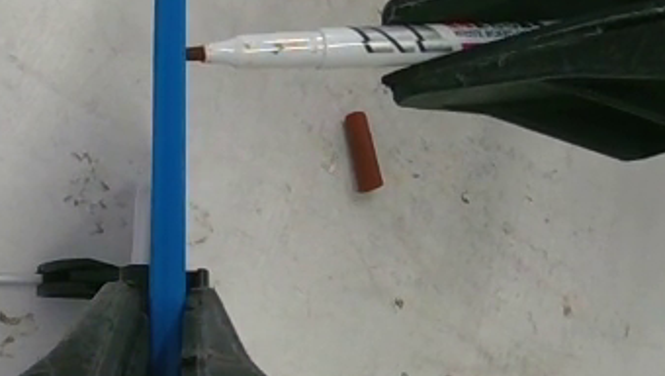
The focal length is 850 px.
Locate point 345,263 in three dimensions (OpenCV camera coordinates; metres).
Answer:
(0.005, 0.036, 0.413)

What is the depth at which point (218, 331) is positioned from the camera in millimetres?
115

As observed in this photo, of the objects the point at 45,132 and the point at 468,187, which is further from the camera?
the point at 468,187

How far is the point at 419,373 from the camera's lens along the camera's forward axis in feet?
1.359

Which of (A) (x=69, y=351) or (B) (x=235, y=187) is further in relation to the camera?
(B) (x=235, y=187)

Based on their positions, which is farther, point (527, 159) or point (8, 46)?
point (527, 159)

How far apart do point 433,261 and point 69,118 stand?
0.196 m

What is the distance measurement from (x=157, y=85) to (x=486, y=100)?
10.8 centimetres

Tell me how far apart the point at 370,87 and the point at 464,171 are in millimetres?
69

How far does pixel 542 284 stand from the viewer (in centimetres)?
47.5

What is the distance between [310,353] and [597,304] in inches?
7.36

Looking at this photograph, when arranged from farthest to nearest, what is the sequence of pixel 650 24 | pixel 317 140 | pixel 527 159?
1. pixel 527 159
2. pixel 317 140
3. pixel 650 24

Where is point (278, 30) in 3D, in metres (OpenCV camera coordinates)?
(-0.029, -0.081, 0.442)

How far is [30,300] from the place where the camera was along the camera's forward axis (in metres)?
0.327

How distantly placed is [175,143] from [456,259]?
1.066ft

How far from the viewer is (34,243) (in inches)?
13.22

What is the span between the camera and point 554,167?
51.2 cm

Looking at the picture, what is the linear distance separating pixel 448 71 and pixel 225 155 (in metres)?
0.202

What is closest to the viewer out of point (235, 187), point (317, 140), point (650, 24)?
point (650, 24)

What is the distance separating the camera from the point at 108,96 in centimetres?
37.7

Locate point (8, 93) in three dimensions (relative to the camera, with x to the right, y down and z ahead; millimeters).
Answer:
(-140, -42, 352)

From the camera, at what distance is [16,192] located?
1.112ft

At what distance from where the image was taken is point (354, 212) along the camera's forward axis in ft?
1.400
